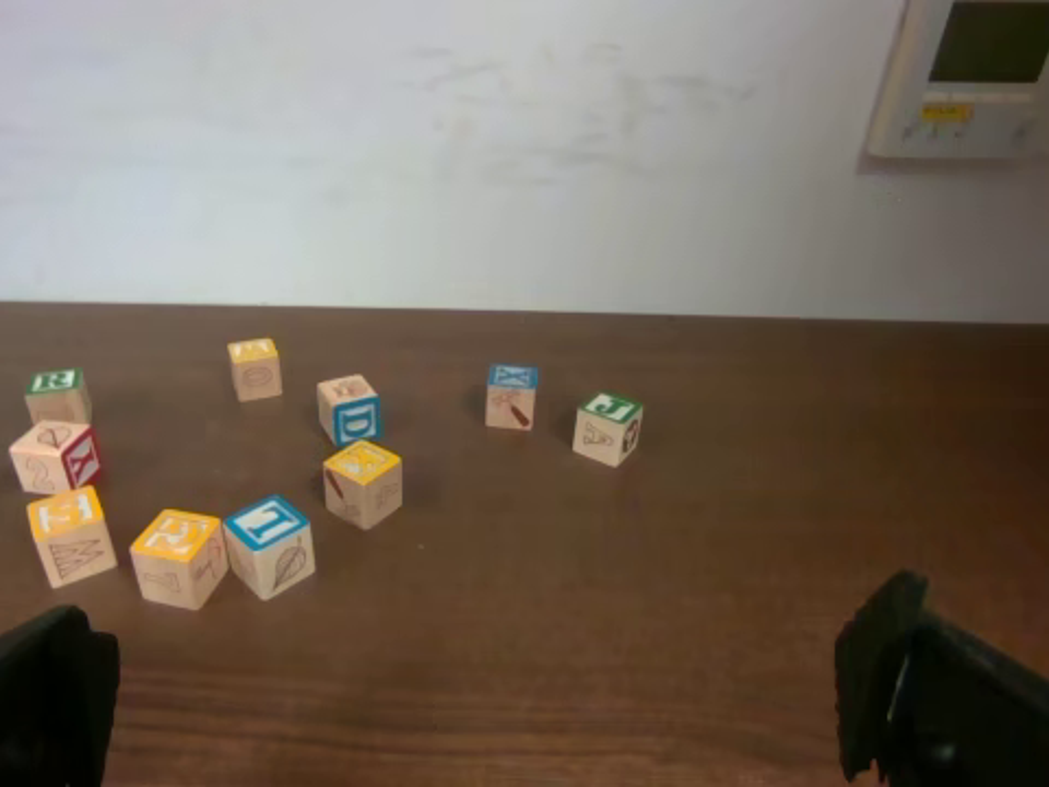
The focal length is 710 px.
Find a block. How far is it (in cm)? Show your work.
Pixel: (267, 527)
Edge pixels: (231, 567), (309, 528)
Span in the image = sqrt((309 - 231)^2 + (567 - 528)^2) = 87 px
Real span ≈ 4.2 cm
Depth = focal length * real span / span in the image = 710 * 4.2 / 87 = 34.3 cm
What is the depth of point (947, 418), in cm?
49.3
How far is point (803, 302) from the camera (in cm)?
64.3
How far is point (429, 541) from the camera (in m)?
0.372
